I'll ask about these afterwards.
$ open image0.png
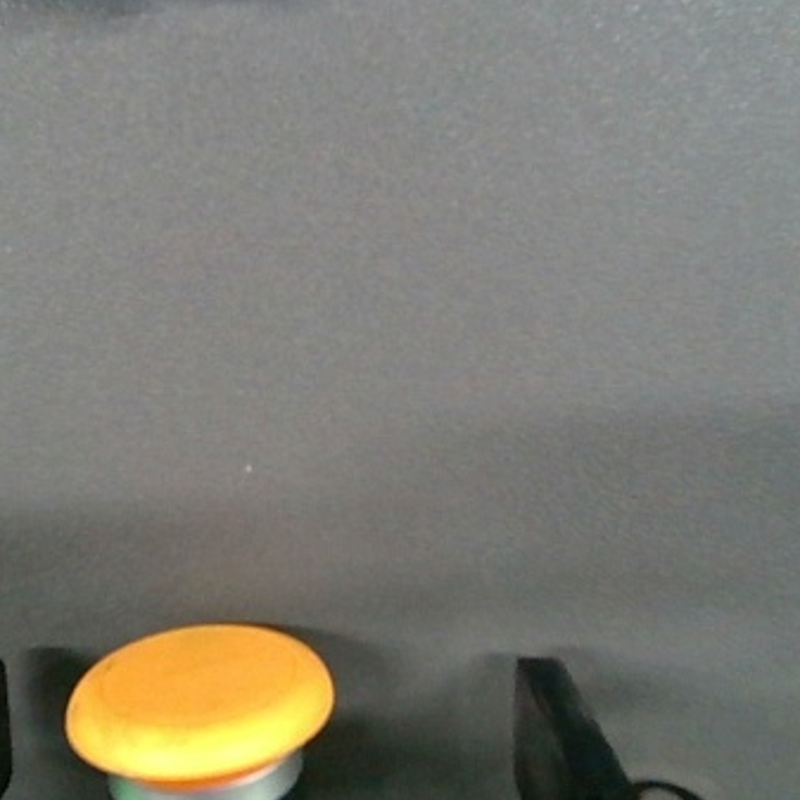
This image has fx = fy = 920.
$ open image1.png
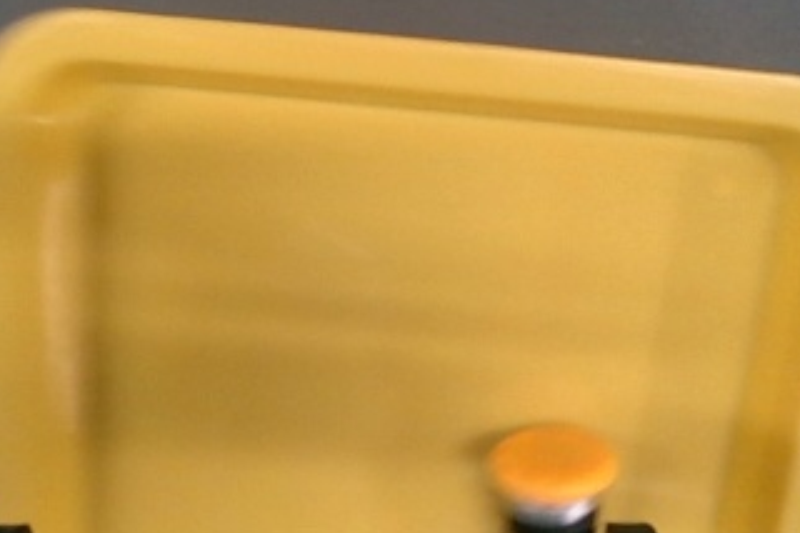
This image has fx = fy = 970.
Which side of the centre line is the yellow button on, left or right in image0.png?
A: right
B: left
B
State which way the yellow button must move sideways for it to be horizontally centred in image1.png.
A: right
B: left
B
